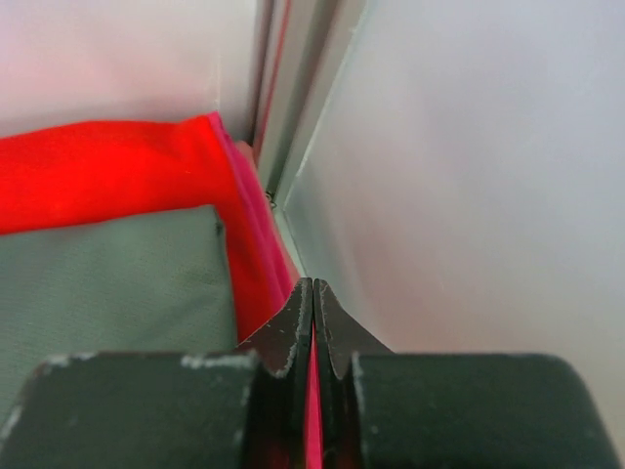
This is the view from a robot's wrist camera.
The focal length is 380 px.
What's the straight distance from the surface at (145, 115) over to the red t-shirt @ (118, 166)?
(A) 5 centimeters
(B) 7 centimeters
(A)
What is the depth value of the surface at (328, 64)?
(A) 15 centimeters
(B) 9 centimeters
(A)
Which is farther away in this picture, the surface at (406, 190) or the surface at (282, 194)?
(A) the surface at (282, 194)
(B) the surface at (406, 190)
(A)
From this vantage point, how far off is the red t-shirt @ (118, 166)?
(A) 15 centimeters
(B) 31 centimeters
(A)
Looking at this photo, what's the depth of the surface at (320, 17)?
(A) 13 centimeters
(B) 3 centimeters
(C) 6 centimeters
(A)
